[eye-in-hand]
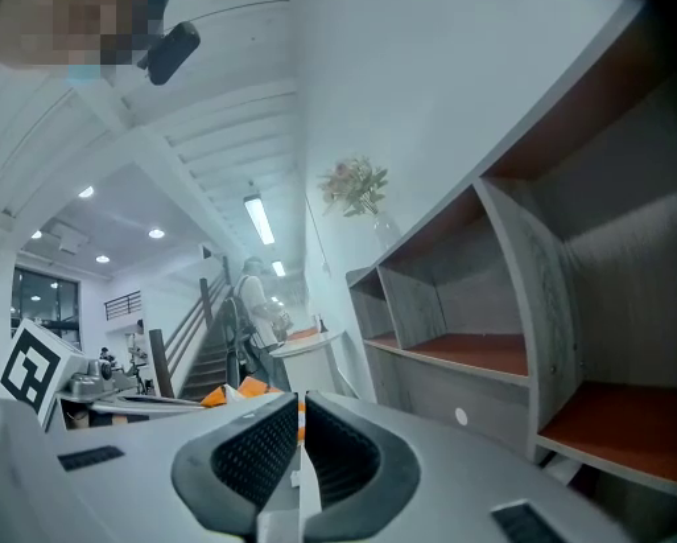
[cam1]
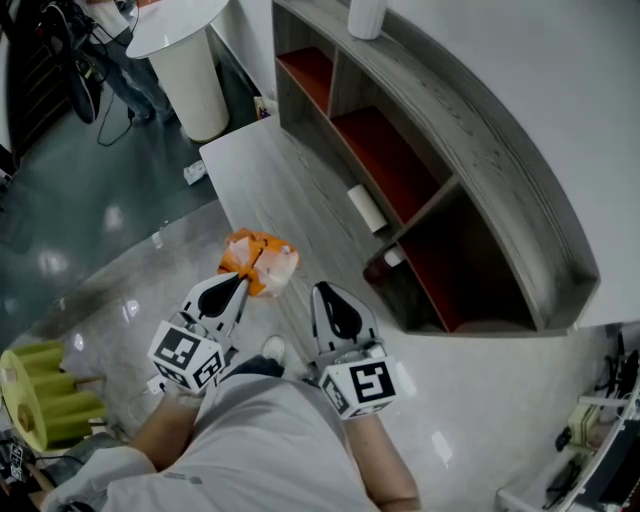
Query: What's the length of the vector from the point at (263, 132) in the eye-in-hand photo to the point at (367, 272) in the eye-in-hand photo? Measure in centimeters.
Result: 187.9 cm
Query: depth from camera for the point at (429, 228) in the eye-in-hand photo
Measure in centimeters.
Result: 31.5 cm
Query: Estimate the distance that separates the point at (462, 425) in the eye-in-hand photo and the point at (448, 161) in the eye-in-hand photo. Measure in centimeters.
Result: 61.8 cm
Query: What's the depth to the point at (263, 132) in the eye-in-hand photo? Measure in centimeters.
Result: 164.9 cm
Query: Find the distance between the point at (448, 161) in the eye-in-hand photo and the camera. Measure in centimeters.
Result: 35.8 cm
